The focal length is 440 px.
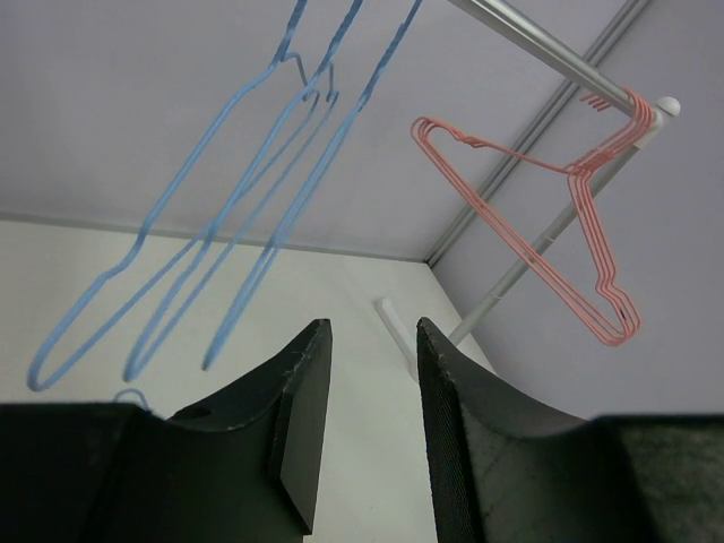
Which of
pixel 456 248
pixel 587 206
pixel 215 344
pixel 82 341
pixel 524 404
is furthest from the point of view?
pixel 456 248

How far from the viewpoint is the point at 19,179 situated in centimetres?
67.3

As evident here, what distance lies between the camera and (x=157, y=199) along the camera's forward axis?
794 mm

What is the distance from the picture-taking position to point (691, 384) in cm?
77.6

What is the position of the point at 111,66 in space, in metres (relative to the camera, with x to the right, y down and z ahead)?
(-0.359, -0.289, 0.613)

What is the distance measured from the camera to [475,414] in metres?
0.071

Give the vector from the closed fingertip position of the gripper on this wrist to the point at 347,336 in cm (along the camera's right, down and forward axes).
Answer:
(-4.0, 10.8, 72.8)

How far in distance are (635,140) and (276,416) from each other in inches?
23.67

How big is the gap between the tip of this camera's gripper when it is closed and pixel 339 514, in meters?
0.566

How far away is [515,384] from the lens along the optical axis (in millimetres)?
1045

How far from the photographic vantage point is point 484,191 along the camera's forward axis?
1.139 m

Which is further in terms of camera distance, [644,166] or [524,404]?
[644,166]

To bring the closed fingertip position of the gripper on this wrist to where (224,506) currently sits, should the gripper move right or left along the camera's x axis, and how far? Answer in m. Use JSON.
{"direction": "left", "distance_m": 0.019}

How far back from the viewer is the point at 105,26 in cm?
57.7

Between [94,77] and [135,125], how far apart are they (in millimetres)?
86

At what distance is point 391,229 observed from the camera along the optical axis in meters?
1.132

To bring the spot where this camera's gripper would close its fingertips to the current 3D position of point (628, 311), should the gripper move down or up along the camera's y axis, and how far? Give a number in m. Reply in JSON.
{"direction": "down", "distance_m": 0.032}

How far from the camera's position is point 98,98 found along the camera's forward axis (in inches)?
25.12

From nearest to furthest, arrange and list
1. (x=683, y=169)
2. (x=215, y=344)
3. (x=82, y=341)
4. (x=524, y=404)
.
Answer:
(x=524, y=404) < (x=82, y=341) < (x=215, y=344) < (x=683, y=169)

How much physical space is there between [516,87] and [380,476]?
0.825 meters

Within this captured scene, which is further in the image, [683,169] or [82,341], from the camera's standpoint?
[683,169]

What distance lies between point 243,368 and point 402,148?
0.553 meters

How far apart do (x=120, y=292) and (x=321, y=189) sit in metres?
0.435

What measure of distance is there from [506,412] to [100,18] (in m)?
0.713

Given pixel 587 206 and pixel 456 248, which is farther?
pixel 456 248

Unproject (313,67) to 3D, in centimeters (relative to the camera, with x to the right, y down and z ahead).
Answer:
(-9.0, -34.2, 73.4)

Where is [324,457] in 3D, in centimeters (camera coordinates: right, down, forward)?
(-6.6, 28.0, 66.5)
